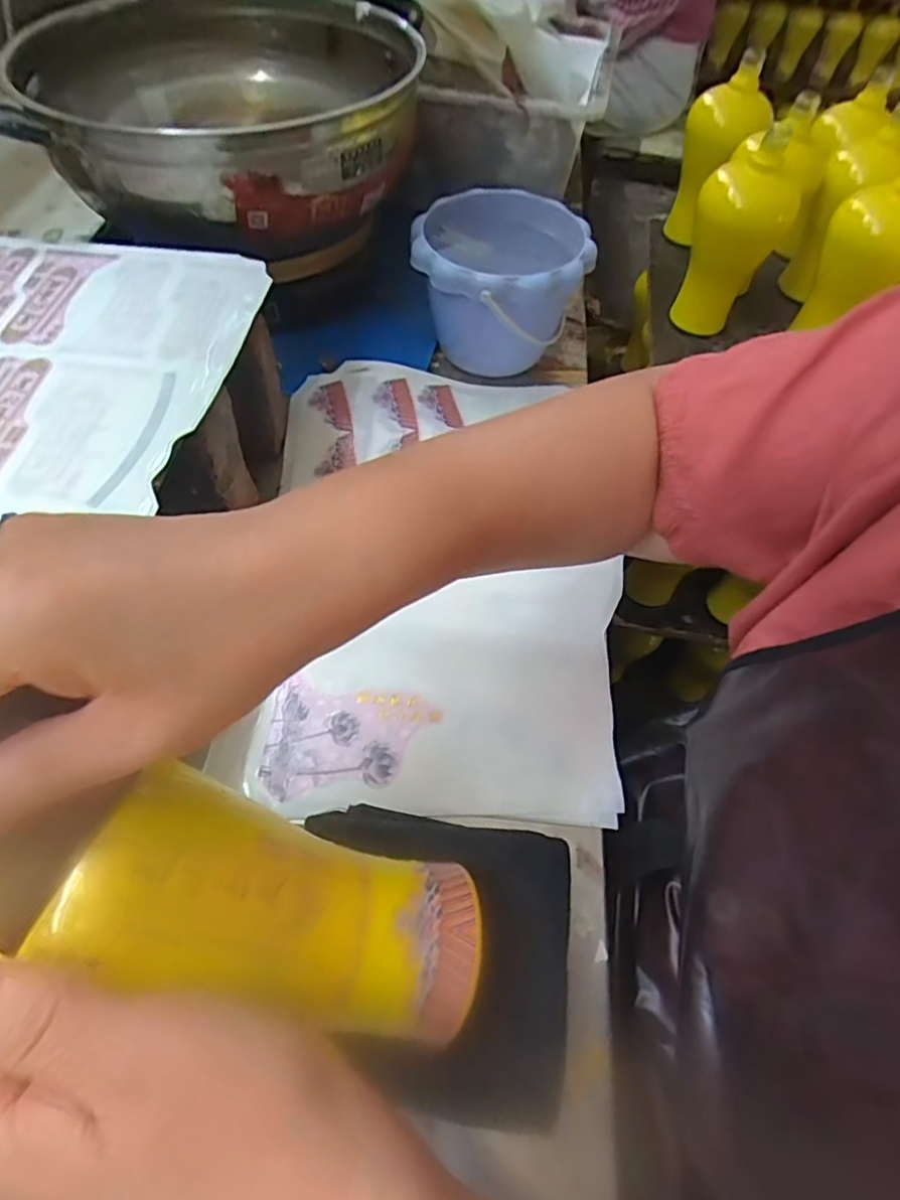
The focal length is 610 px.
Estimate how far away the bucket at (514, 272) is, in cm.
58.0
